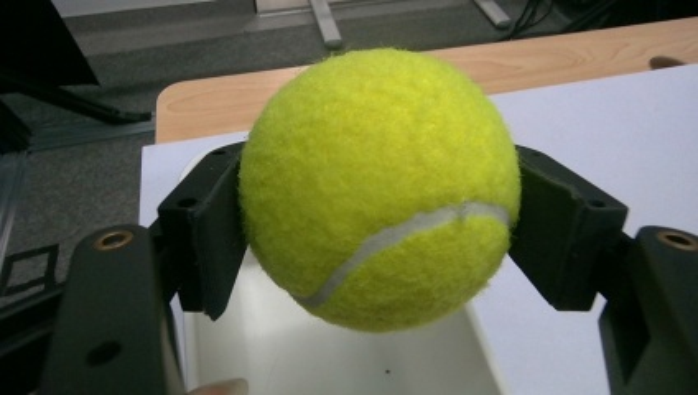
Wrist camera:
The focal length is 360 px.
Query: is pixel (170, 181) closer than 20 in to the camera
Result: Yes
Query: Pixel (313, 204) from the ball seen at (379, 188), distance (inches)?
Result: 0.6 in
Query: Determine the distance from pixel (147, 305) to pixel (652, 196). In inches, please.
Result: 13.6 in
